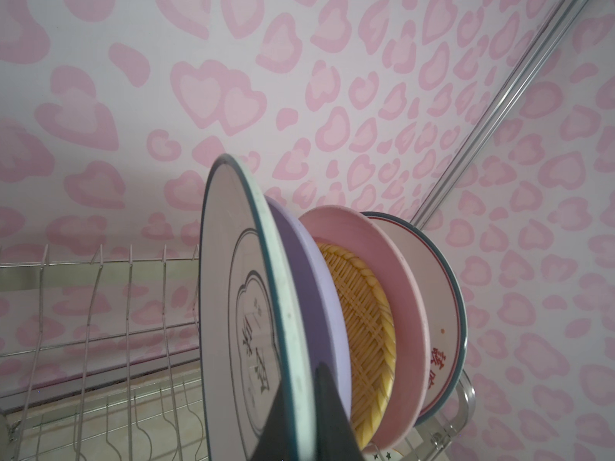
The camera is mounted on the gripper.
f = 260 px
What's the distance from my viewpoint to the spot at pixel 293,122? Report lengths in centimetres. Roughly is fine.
40 centimetres
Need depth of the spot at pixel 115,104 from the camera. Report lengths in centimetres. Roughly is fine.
28 centimetres
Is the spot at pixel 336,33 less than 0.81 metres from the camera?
yes
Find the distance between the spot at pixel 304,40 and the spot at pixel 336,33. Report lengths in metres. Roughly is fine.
0.05 metres
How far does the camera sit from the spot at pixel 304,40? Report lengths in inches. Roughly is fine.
13 inches
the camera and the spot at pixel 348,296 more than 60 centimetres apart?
no
